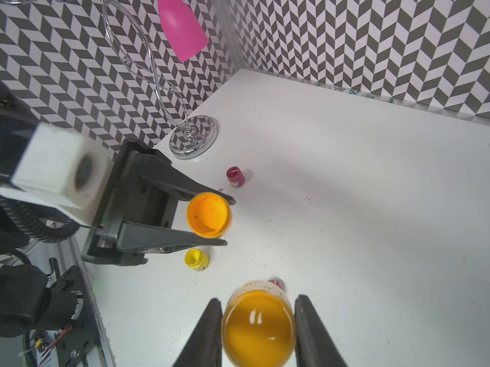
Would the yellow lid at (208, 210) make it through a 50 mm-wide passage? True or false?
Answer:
True.
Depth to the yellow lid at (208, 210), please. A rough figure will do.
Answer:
155 mm.
